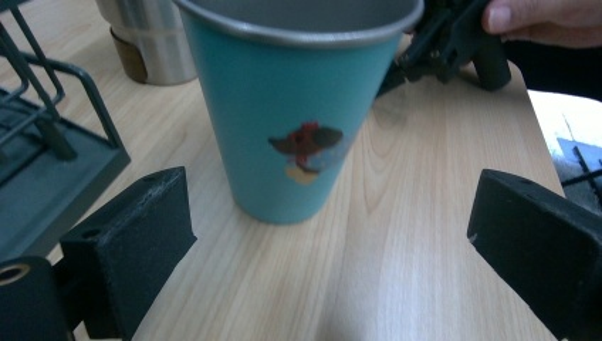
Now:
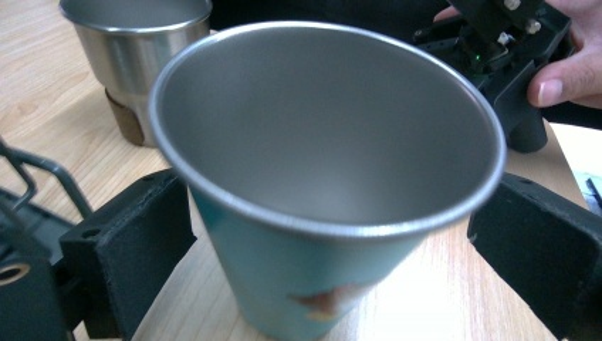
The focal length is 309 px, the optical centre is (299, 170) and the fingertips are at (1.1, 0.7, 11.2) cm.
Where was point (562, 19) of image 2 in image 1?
out of view
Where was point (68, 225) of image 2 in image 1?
[92, 135]
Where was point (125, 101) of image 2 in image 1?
[129, 37]
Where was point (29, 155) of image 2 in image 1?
[58, 62]
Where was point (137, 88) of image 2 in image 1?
[139, 24]
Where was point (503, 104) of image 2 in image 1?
[460, 32]
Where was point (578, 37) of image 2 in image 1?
out of view
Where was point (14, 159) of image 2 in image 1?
[47, 65]
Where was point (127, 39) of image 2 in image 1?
out of view
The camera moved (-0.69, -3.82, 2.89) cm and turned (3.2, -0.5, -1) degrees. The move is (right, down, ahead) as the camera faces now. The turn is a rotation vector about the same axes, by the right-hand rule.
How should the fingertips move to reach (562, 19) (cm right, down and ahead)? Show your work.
Match in image 1: out of view, so can't triangulate
Depth ≈ 16.3 cm
Right of the camera = (x - centre x) × depth / focal length = (562 - 299) × 16.3 / 309 = 13.9 cm
Down from the camera = (y - centre y) × depth / focal length = (19 - 170) × 16.3 / 309 = -8.0 cm
From the fingertips = (right, down, depth) - fingertips = (13.9, -8.0, 16.3) - (1.1, 0.7, 11.2) = (12.8, -8.7, 5.1) cm
Between the fingers? no
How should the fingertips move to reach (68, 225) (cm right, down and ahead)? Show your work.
Match in image 1: (92, 135)
Lens distortion: small
Corrected for the turn = (92, 135) rotated by (-3.2, 0.5, 1) degrees = (97, 149)
Shift in y = 149 - 225 = -76 px
Pixels from centre = 149 - 170 = -21 px
Depth = (focal length × move down - pixels from centre × move ahead) / shift = (309 × (-3.82) - (-21) × 2.89) / (-76) = (-1180.38 - (-60.69)) / (-76) = -1119.69 / (-76) = 14.7 cm
Right of the camera = (x - centre x) × depth / focal length = (68 - 299) × 14.7 / 309 = -11.0 cm
Down from the camera = (y - centre y) × depth / focal length = (225 - 170) × 14.7 / 309 = 2.6 cm
From the fingertips = (right, down, depth) - fingertips = (-11.0, 2.6, 14.7) - (1.1, 0.7, 11.2) = (-12.1, 1.9, 3.5) cm
Between the fingers? no
